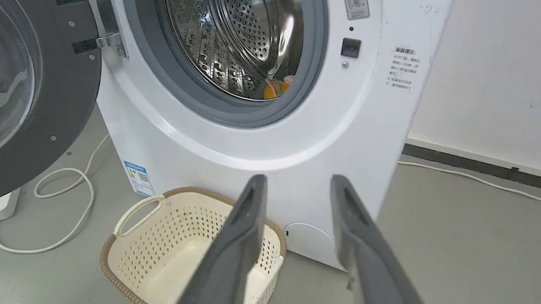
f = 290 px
How far is it from the spot at <288, 44> over to the spot at <526, 128>, in centimeters?
71.8 cm
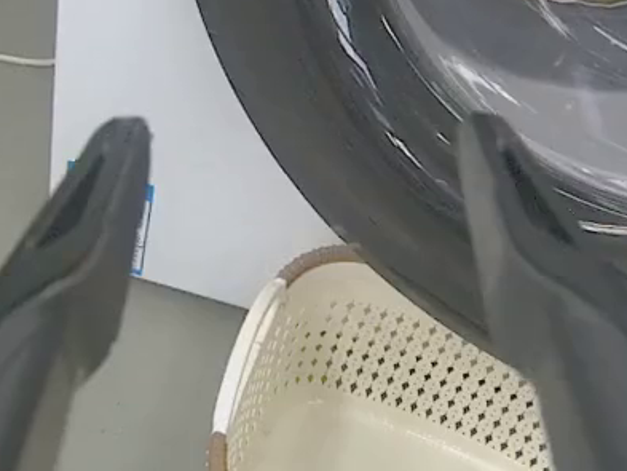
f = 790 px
How far is it from the spot at <315, 11> over to the spot at <257, 383>, in centimeters?
27.2 cm
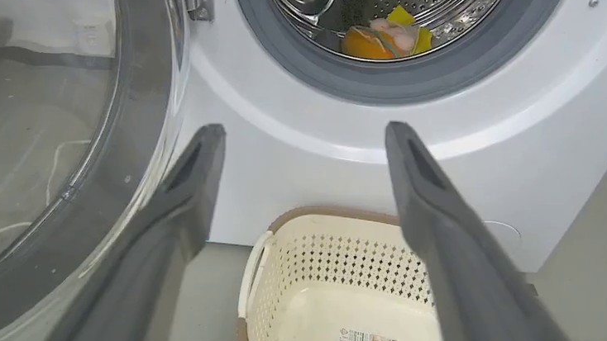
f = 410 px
How far is it from the spot at <360, 172> over to the spot at <348, 80>, in centimeters?
13.1 cm
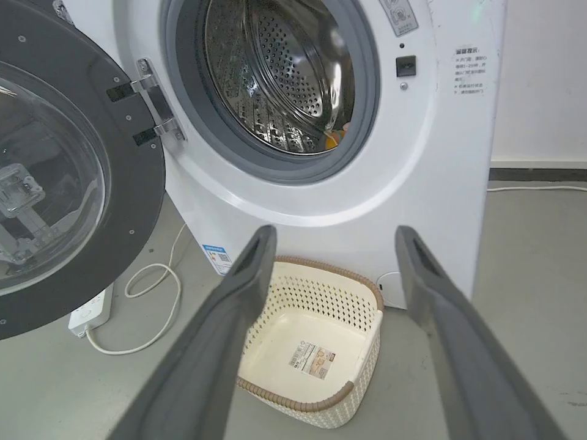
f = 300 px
How far is it from the spot at <317, 44> over to the spot at <111, 88>, in centimeters?
47.3 cm
